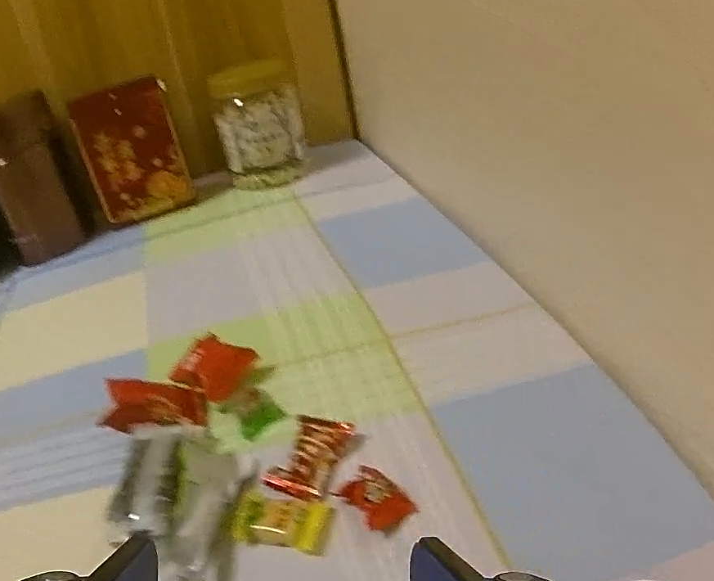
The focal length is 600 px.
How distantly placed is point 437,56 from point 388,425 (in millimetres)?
328

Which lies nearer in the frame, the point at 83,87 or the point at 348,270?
the point at 348,270

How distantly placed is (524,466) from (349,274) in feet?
0.825

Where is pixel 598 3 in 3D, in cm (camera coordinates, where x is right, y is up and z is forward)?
(13.1, 15.8, 28.6)

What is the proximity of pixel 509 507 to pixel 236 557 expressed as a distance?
14.7 cm

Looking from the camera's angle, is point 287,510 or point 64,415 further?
point 64,415

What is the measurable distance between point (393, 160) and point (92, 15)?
1.337 feet

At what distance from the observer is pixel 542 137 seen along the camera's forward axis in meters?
0.392

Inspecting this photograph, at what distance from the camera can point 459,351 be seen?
41.7 cm

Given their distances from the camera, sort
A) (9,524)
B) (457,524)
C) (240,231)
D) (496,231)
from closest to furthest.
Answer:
(457,524) → (9,524) → (496,231) → (240,231)

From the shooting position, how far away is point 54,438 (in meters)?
0.395

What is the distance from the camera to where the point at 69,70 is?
26.25 inches

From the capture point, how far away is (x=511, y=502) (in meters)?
0.303

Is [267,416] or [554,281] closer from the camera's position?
[267,416]

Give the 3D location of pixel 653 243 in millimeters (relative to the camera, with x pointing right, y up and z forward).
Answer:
(162, 31, 309)

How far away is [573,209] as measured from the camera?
1.252 ft

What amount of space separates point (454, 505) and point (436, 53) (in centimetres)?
38.5

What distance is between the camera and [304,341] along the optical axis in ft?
1.479

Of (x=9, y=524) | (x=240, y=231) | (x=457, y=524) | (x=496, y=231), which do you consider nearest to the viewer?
(x=457, y=524)

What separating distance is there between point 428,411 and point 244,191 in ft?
1.435

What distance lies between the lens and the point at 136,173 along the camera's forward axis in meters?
0.665

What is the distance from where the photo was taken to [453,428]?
355mm

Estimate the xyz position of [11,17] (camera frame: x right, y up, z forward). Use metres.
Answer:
(-0.399, 0.355, 0.609)
